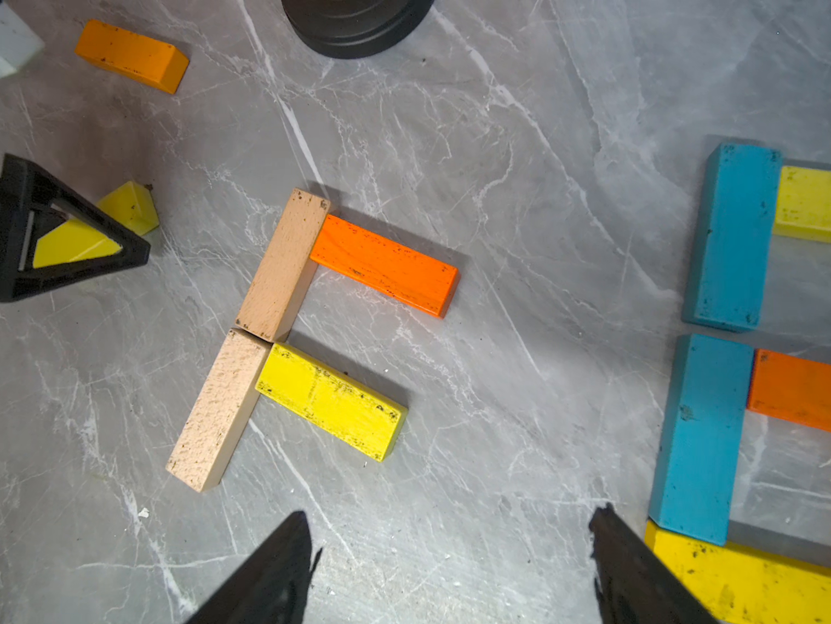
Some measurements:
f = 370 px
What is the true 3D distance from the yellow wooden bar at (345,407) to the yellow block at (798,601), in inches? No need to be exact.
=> Approximately 9 in.
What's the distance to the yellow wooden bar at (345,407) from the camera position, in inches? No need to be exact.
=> That's 8 in.
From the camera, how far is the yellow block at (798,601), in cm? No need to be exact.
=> 16 cm, roughly.
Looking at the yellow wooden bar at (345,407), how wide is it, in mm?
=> 31 mm or so.
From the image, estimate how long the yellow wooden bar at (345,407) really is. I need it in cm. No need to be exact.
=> 9 cm.
